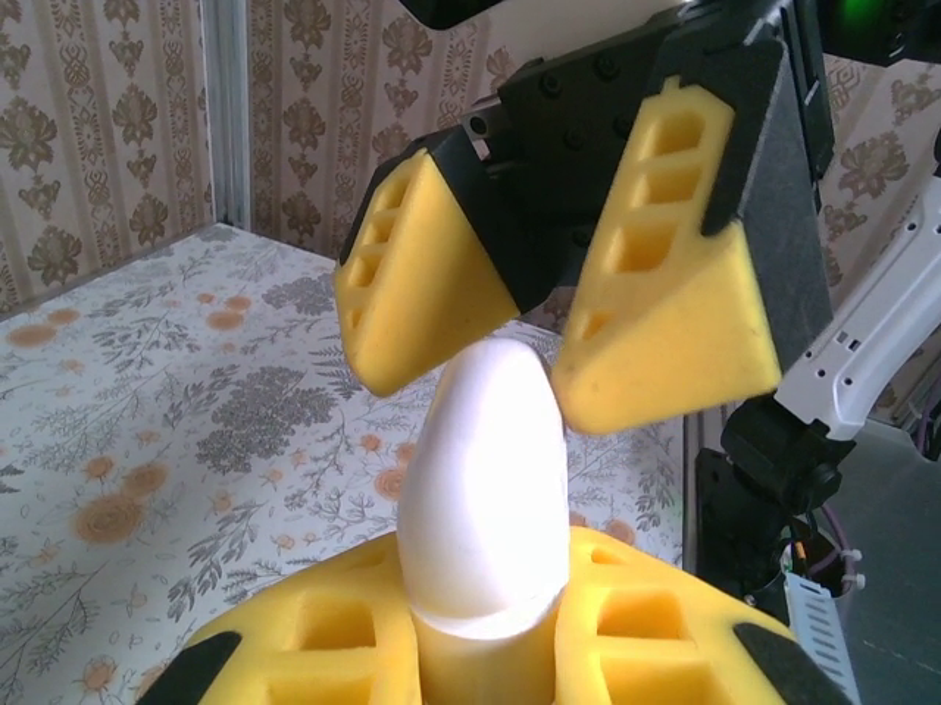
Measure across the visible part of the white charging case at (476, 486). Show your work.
Real span ≈ 2.2 cm
Edges: (403, 486), (566, 486)
Span in pixels = 566 − 403 = 163 px
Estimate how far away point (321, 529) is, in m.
0.451
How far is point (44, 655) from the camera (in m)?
0.342
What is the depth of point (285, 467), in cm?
49.7
